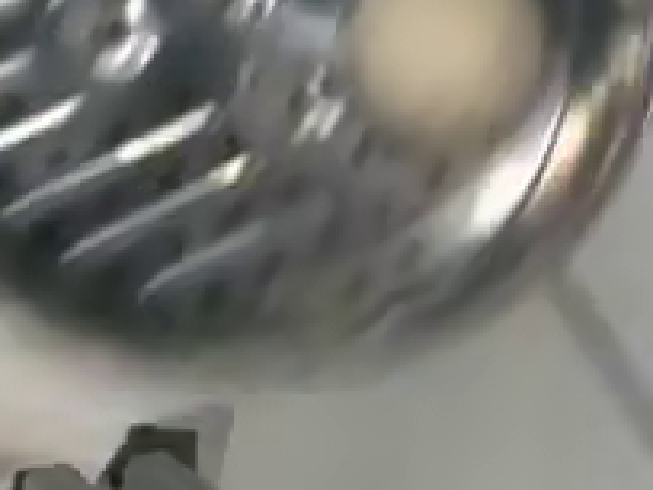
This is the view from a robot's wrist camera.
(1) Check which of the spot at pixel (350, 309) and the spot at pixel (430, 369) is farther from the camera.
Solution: spot at pixel (430, 369)
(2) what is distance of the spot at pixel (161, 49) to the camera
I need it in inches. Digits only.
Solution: 15.6
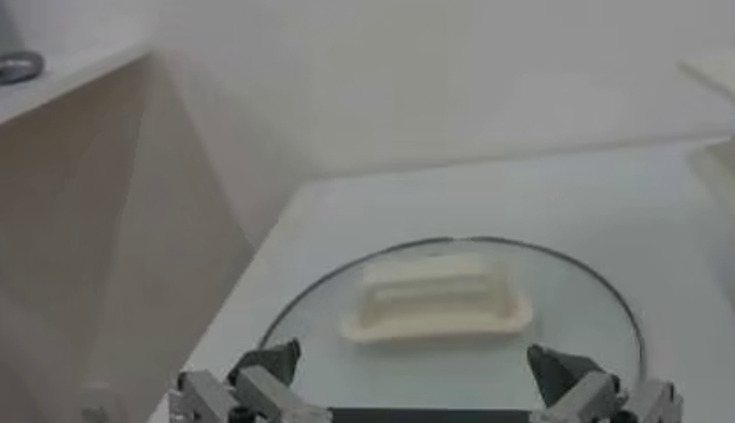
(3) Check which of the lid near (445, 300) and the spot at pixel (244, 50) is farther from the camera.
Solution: spot at pixel (244, 50)
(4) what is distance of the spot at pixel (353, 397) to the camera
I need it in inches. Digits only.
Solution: 15.8
